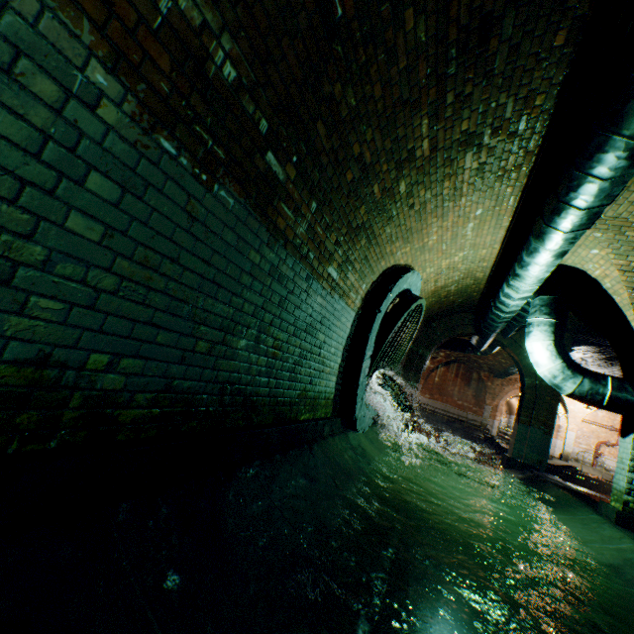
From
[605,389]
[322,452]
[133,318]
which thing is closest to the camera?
[133,318]

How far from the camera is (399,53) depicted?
2.61 metres

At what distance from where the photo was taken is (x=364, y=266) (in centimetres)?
459

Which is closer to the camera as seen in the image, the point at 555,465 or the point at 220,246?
the point at 220,246

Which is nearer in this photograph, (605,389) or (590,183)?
(590,183)

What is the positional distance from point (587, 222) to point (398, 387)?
8601 millimetres

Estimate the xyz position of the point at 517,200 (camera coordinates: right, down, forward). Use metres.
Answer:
(3.17, -1.84, 5.01)

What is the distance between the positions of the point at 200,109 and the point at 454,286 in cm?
821

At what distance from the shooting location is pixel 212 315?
213 centimetres

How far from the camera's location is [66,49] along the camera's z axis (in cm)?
113

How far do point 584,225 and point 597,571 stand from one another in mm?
4076

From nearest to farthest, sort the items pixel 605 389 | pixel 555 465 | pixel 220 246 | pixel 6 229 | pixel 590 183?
pixel 6 229 < pixel 220 246 < pixel 590 183 < pixel 605 389 < pixel 555 465

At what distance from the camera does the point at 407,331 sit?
692 centimetres

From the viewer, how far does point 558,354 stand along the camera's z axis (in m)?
5.67

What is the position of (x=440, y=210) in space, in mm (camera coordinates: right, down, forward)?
(1956, -1689, 5027)

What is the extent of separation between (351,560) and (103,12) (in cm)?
335

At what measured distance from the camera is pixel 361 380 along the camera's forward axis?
5137 millimetres

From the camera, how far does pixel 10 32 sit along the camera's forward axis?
1.00 m

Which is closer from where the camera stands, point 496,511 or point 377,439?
point 496,511

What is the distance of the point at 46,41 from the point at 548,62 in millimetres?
3953

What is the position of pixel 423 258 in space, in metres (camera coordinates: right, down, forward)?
(2.12, -1.17, 6.31)

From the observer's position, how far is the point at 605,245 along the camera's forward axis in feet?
16.8

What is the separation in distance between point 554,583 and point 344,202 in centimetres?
469
